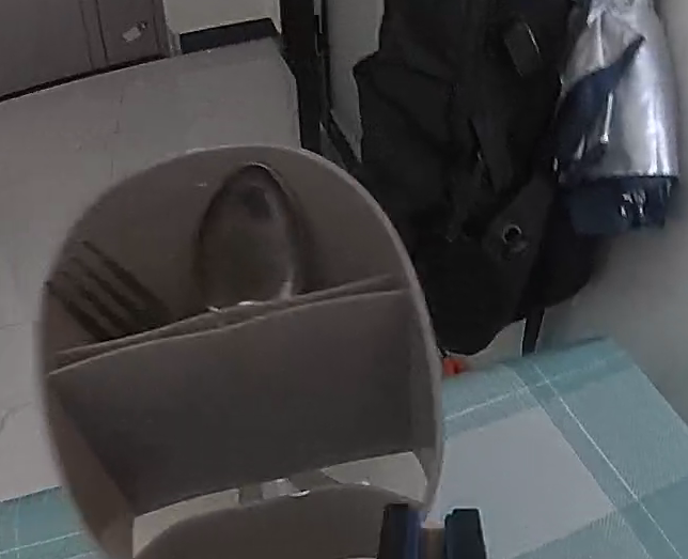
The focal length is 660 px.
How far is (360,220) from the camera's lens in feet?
0.787

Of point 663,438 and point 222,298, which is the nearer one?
point 222,298

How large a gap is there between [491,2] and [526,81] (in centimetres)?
6.4

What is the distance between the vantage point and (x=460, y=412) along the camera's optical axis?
0.363 meters

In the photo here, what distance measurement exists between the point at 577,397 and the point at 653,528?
3.79 inches

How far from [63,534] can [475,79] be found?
1.310ft

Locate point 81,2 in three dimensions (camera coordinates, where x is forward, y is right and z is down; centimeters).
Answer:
(211.2, -96.2, -101.9)

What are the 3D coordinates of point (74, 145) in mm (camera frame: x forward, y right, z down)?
(1744, -769, -394)

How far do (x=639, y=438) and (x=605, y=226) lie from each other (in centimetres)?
17.4

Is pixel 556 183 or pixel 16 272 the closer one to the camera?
pixel 556 183

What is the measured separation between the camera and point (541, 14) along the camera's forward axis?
43.1 cm

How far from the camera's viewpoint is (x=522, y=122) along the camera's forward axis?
18.44 inches

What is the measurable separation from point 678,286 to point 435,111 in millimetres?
224

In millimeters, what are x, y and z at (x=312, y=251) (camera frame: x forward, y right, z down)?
(252, -12, -11)

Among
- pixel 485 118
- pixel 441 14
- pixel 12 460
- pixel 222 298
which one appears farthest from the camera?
pixel 12 460

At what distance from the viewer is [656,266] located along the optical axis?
47.0cm

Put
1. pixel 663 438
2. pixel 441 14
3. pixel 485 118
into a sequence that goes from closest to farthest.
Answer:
1. pixel 663 438
2. pixel 441 14
3. pixel 485 118

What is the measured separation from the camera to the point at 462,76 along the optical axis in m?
0.455

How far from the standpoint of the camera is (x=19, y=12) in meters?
2.049

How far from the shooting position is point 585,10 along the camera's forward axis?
0.409 m

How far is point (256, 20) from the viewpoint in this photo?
2334 mm

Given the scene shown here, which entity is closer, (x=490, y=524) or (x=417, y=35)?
(x=490, y=524)

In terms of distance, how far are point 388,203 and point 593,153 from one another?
0.180 metres
